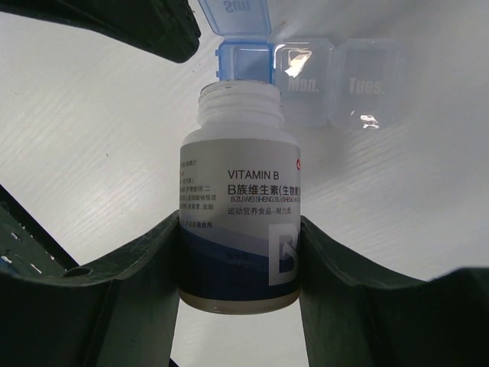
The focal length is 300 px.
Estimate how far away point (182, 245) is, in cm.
11.3
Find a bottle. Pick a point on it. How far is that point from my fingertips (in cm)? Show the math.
Where the fingertips would meet: pixel (240, 219), depth ≈ 14.9 cm
Bottle: pixel (240, 164), depth ≈ 10.3 cm
Ahead = object depth - fingertip depth = 10.3 - 14.9 = -4.6 cm
Right of the fingertips ≈ 0.1 cm
Down from the fingertips ≈ -2.5 cm
Total distance = sqrt(ahead^2 + right^2 + down^2) = sqrt((-4.6)^2 + 0.1^2 + (-2.5)^2) = 5.2 cm
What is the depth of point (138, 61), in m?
0.179
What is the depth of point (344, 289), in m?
0.066
